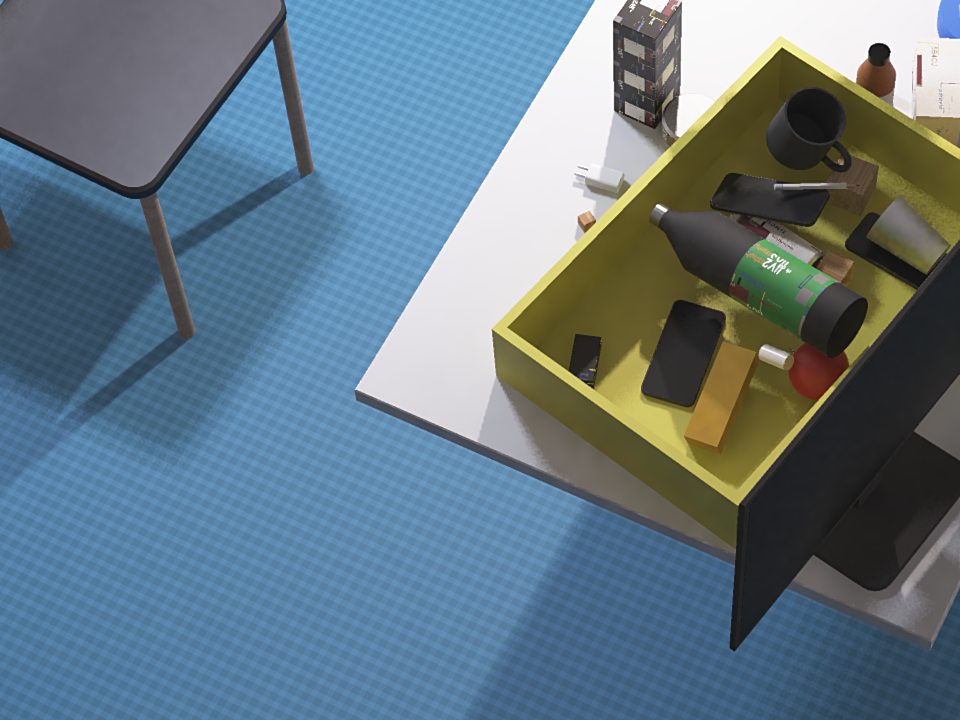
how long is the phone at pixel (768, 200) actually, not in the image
0.15 m
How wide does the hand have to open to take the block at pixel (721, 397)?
0.05 m
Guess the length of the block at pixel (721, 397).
0.14 m
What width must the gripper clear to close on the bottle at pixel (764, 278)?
0.09 m
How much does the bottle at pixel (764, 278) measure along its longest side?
0.32 m
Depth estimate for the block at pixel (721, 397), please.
3.43 m
